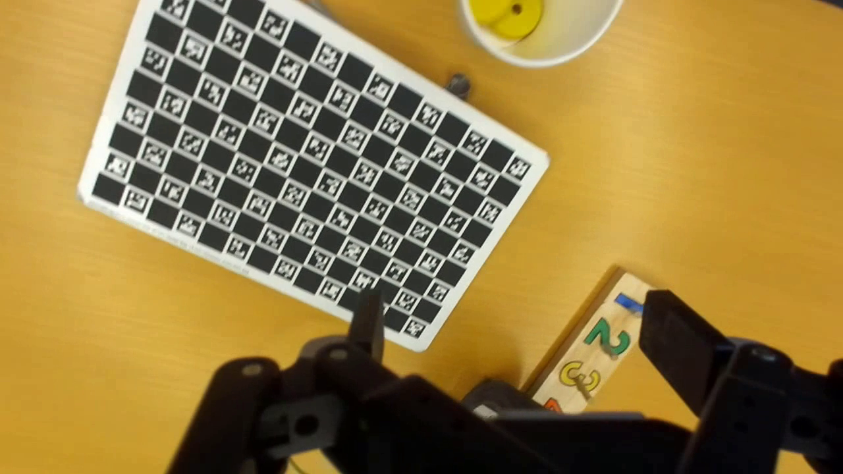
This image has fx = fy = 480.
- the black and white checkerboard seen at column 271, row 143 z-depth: 35.3 cm
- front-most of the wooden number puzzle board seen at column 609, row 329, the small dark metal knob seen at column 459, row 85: The small dark metal knob
